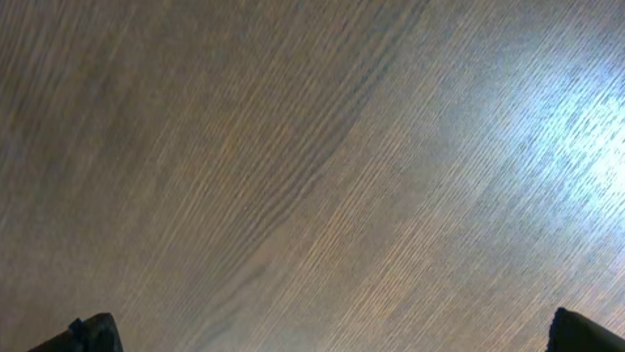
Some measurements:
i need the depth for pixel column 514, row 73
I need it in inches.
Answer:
Around 10.4in.
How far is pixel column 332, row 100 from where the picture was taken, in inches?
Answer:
Around 10.6in.
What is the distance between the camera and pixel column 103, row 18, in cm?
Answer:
Around 25.7cm.
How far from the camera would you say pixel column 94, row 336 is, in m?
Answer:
Around 0.085m.
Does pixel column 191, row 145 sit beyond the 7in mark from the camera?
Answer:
Yep.
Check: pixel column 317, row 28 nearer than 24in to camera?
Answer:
Yep.
